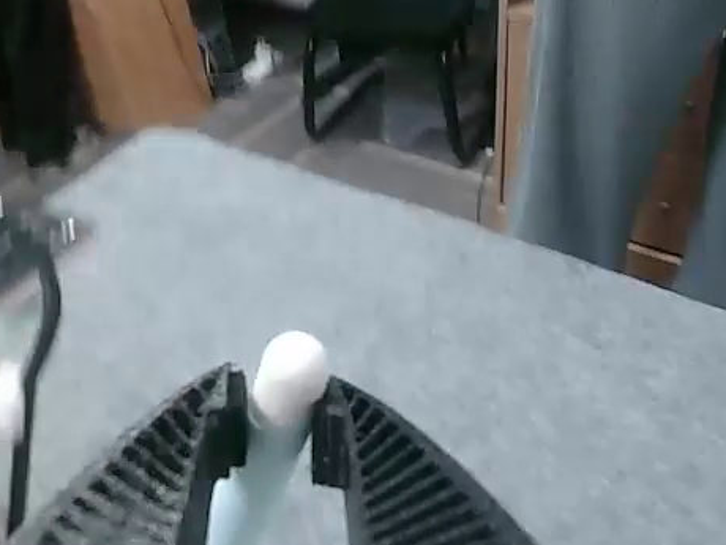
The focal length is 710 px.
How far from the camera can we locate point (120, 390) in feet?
1.522

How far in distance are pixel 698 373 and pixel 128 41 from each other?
6.091 feet

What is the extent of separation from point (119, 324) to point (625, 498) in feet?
1.127

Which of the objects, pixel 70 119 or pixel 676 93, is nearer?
pixel 676 93

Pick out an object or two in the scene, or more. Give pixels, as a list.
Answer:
- pen [289, 372]

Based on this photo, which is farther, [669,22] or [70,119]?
[70,119]

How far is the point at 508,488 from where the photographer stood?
0.397 meters

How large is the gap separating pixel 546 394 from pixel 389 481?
0.355m

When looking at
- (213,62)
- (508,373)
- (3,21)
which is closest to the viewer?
(508,373)

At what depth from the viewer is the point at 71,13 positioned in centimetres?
186.7

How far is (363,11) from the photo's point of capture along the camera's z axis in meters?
1.625

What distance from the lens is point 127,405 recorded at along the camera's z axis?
0.456 metres

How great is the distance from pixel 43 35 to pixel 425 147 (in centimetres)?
105.3

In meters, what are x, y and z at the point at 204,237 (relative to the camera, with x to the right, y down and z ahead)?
(-0.127, -0.028, 0.567)

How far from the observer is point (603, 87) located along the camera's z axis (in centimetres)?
69.9

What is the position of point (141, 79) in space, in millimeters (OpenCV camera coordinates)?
(-634, -551, 2015)

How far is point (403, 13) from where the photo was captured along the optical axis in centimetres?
159.2

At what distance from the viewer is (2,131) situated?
203.7 cm
